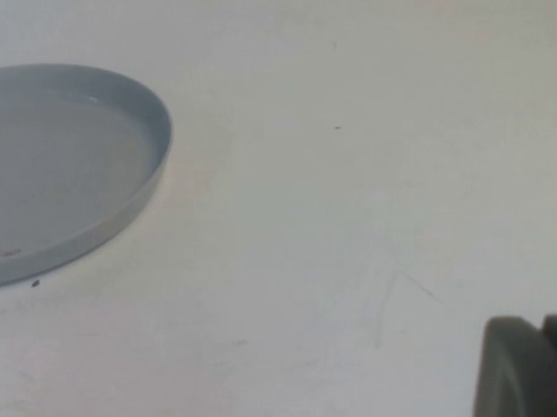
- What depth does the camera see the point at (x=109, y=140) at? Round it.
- About 0.43 m.
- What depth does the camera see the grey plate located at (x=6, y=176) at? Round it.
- About 0.41 m.
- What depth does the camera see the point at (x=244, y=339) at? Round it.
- About 0.31 m.
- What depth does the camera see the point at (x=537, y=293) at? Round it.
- About 0.34 m.
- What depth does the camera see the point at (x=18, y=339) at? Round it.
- About 0.31 m.
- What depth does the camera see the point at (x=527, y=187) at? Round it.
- About 0.40 m.
